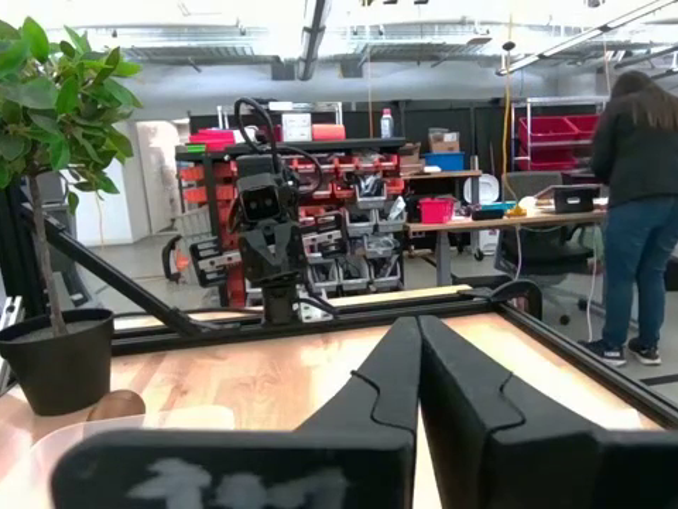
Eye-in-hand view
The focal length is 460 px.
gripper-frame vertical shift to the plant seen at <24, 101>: 4.4 cm up.
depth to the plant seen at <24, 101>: 38.8 cm.
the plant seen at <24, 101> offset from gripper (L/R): 31.1 cm to the left.
